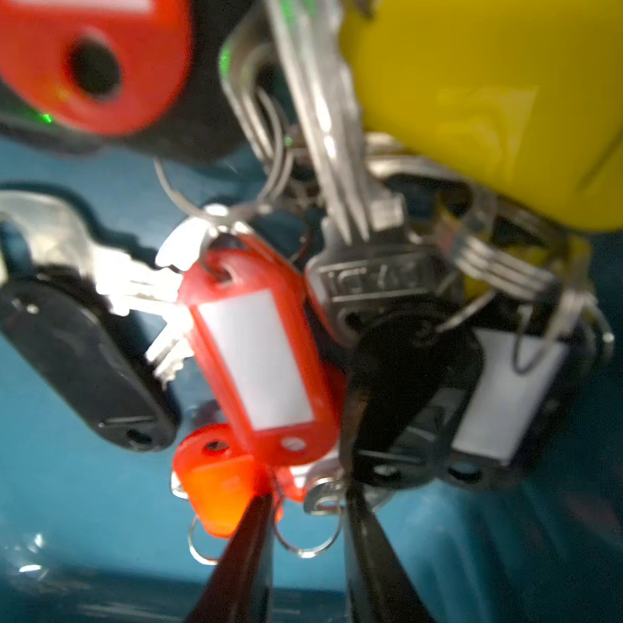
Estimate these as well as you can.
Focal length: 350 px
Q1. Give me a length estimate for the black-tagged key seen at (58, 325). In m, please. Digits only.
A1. 0.046

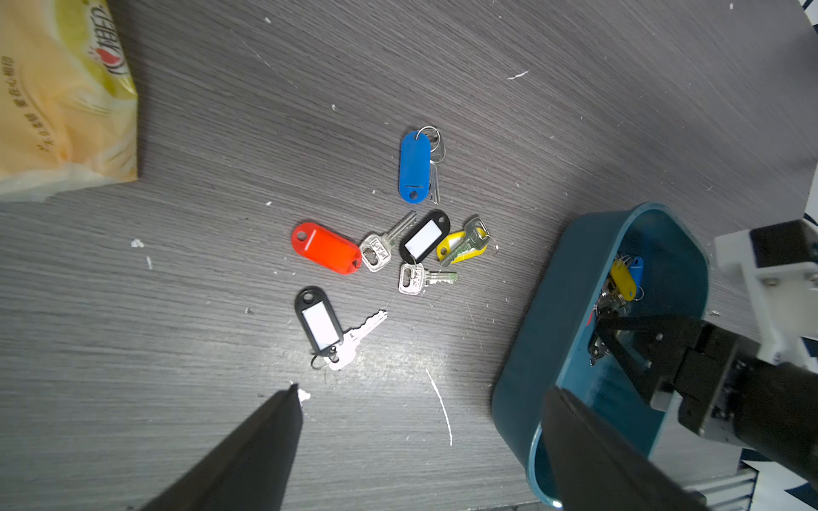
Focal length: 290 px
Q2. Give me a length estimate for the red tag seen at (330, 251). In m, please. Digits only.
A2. 0.050

